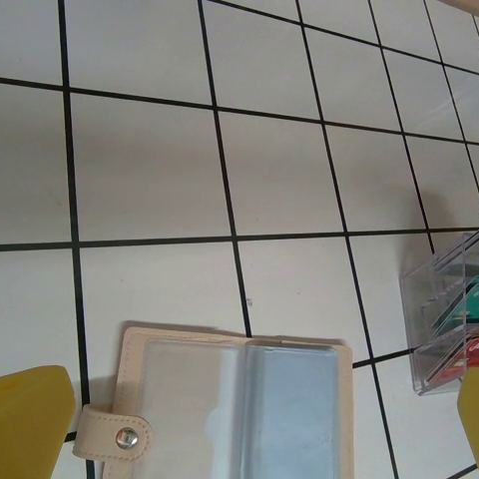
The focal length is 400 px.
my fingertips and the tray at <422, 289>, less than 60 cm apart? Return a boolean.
true
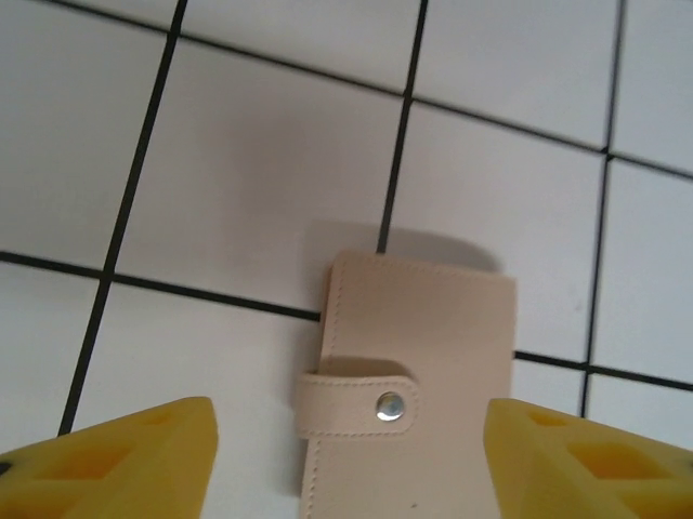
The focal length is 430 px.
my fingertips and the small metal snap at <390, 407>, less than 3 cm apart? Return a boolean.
false
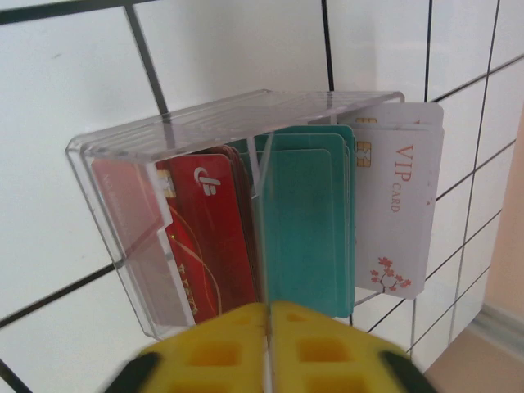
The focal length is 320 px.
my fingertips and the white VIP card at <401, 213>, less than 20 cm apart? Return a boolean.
true
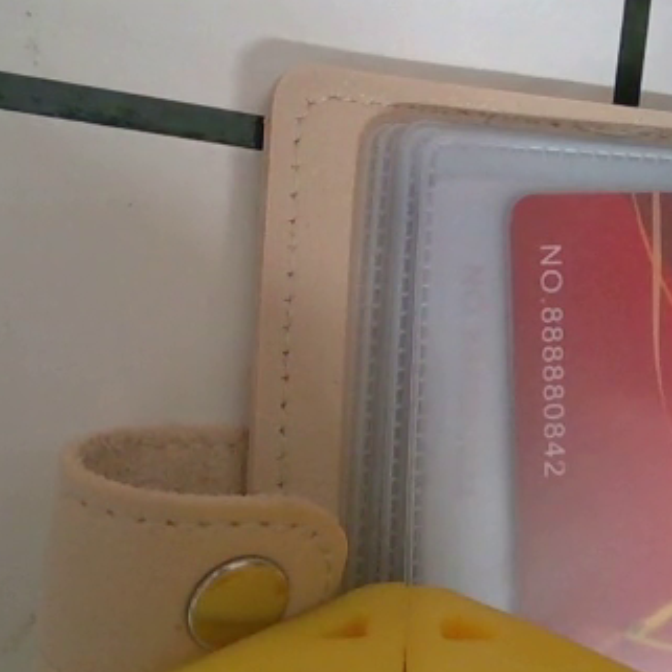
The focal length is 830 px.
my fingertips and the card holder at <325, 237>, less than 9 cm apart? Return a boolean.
true
